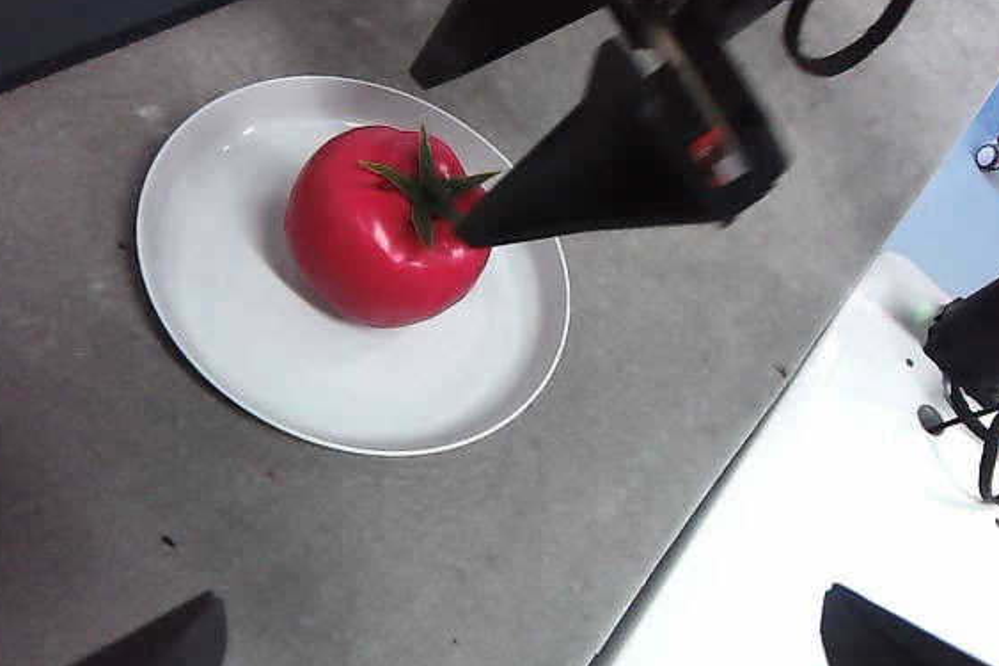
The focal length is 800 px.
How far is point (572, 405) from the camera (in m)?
0.386
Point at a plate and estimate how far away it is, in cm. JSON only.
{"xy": [428, 388], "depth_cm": 35.4}
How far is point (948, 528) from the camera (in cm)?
46.2
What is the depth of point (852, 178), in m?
0.547
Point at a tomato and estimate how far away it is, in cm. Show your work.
Position in the image: (380, 194)
Endpoints: (383, 326), (392, 129)
Apparent span = √((392 - 383)² + (326 - 129)²) = 197 px
True span ≈ 7.9 cm
Distance from the camera = focal length × true span / apparent span = 800 × 7.9 / 197 = 32.1 cm
